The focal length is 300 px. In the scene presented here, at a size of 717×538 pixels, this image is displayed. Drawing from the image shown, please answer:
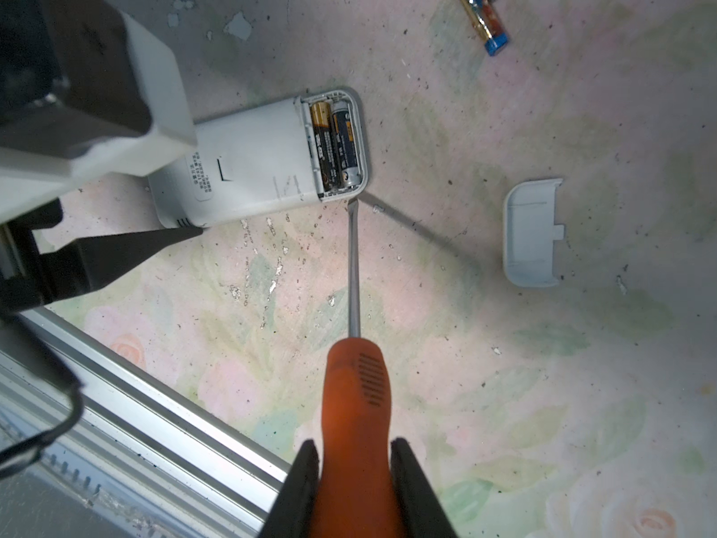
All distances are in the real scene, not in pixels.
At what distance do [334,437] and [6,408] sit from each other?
1.079 feet

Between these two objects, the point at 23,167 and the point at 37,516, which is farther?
the point at 37,516

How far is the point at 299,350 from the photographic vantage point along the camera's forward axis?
20.9 centimetres

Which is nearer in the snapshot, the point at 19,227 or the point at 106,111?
the point at 106,111

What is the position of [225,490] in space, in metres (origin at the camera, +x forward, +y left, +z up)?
(0.231, 0.106, -0.165)

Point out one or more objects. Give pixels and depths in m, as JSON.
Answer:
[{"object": "flat-bladed steel screwdriver", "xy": [356, 387], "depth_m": 0.087}, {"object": "small white plastic battery cover", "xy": [529, 233], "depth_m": 0.183}]

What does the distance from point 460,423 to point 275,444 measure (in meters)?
0.135

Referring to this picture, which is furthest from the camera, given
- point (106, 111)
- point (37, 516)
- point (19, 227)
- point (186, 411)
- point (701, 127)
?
point (37, 516)

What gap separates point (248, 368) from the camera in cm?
21.4

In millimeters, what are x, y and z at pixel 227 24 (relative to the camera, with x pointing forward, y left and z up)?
(184, 78, 135)

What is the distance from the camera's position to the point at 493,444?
205mm

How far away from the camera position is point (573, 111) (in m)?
0.175

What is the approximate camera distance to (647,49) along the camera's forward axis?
168mm

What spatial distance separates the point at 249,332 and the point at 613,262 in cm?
23.3

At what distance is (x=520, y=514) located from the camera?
21.1 cm

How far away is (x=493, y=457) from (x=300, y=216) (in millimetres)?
200

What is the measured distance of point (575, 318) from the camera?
0.189 meters

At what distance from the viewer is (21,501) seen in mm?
248
